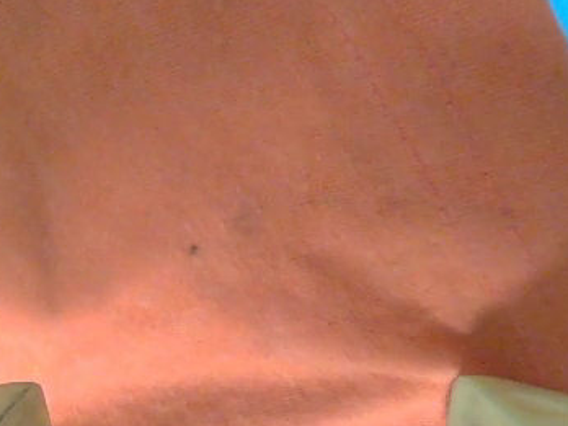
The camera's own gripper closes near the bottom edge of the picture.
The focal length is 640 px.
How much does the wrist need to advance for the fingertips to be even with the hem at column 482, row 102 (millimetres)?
5 millimetres
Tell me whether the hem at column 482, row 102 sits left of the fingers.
no
